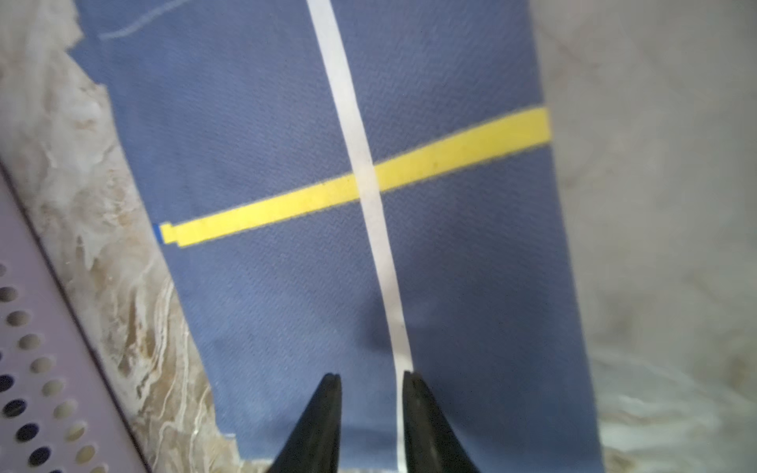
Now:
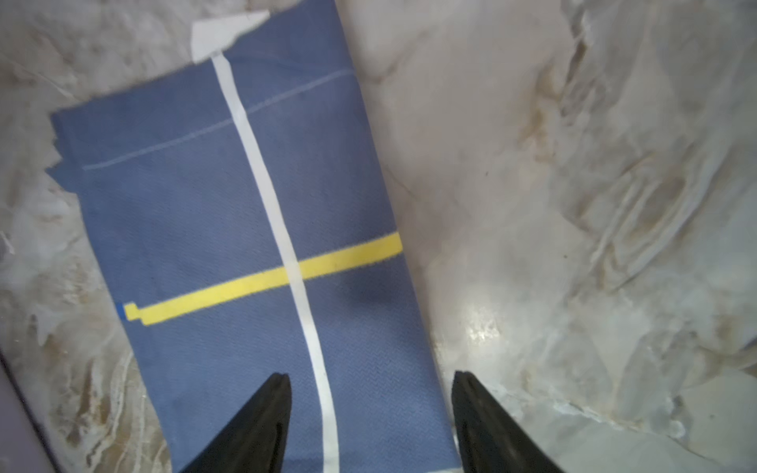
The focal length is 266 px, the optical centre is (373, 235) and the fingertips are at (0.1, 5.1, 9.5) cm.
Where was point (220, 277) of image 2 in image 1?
[267, 189]
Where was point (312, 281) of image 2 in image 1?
[394, 193]
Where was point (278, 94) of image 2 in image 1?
out of view
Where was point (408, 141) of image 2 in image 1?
out of view
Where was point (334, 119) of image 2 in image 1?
out of view
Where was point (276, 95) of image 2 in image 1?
out of view
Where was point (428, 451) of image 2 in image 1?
[561, 455]
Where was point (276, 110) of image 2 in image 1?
out of view
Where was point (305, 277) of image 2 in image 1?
[383, 188]
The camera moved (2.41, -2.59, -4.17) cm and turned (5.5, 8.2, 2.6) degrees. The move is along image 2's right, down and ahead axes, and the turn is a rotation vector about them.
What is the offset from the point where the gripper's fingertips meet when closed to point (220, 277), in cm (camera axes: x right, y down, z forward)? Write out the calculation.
In image 1: (267, 189)
Lens distortion: small, but non-square pixels can throw off triangulation
Depth ≈ 13.9 cm
Right of the camera ≈ -8.0 cm
Down from the camera ≈ 2.0 cm
From the fingertips = (right, down, depth) - fingertips = (-8.0, 2.0, 13.9) - (0.1, 5.1, 9.5) = (-8.1, -3.1, 4.4) cm
Is that point where the fingertips would close? no
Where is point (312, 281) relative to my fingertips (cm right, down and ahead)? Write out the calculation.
In image 1: (394, 193)
Lens distortion: small, but non-square pixels can throw off triangulation
Depth ≈ 13.2 cm
Right of the camera ≈ -3.0 cm
Down from the camera ≈ 2.1 cm
From the fingertips = (right, down, depth) - fingertips = (-3.0, 2.1, 13.2) - (0.1, 5.1, 9.5) = (-3.1, -3.0, 3.7) cm
Is that point where the fingertips would close? no
